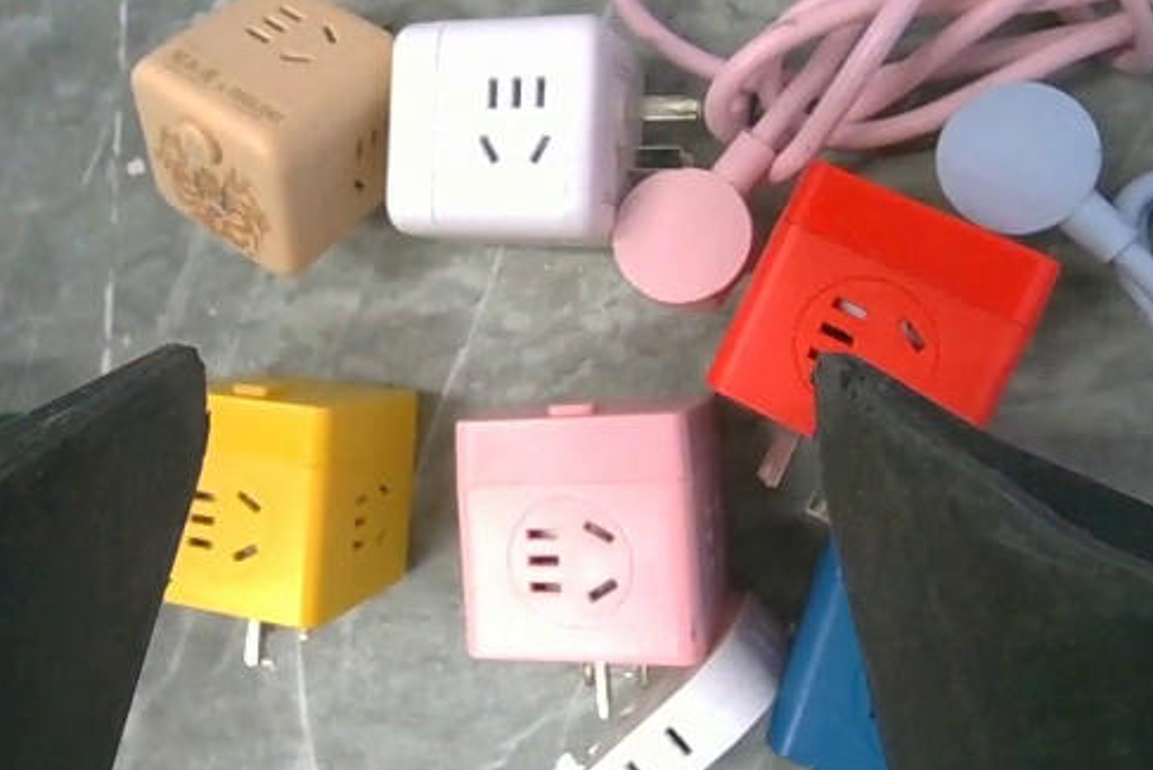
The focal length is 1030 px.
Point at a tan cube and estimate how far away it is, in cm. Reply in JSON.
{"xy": [263, 84], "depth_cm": 27.0}
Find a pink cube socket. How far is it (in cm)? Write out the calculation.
Location: (590, 475)
Endpoints: (584, 403), (598, 661)
Size in the image = √((598 − 584)² + (661 − 403)²) = 258 px
Real size ≈ 6.0 cm
Distance = focal length × real size / size in the image = 1030 × 6.0 / 258 = 24.0 cm
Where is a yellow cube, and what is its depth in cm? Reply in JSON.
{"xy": [292, 550], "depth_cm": 26.8}
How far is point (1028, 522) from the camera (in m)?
0.083
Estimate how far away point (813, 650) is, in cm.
22.9
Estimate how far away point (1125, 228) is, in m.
0.238
